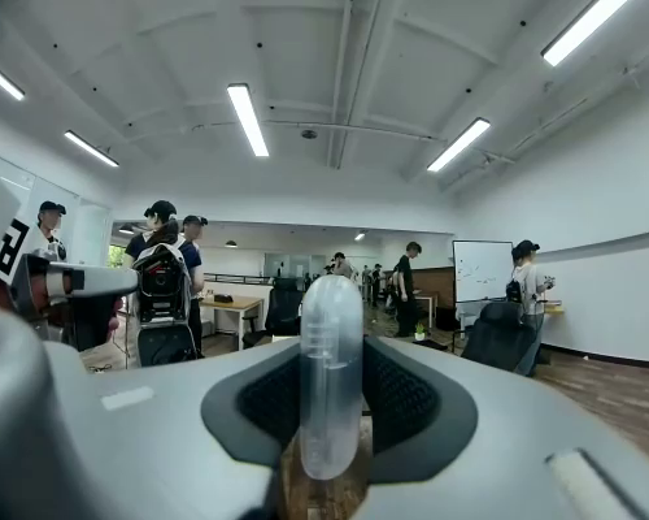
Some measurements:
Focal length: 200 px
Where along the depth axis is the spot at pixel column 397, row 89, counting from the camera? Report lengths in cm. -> around 181.5 cm
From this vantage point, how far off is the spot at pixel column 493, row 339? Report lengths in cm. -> around 98.4 cm
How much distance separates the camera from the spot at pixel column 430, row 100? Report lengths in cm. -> around 187.1 cm
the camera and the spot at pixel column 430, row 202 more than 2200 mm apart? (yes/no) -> yes
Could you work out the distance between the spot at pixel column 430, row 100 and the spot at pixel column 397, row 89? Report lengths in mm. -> around 489 mm
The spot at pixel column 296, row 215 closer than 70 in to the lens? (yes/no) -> no
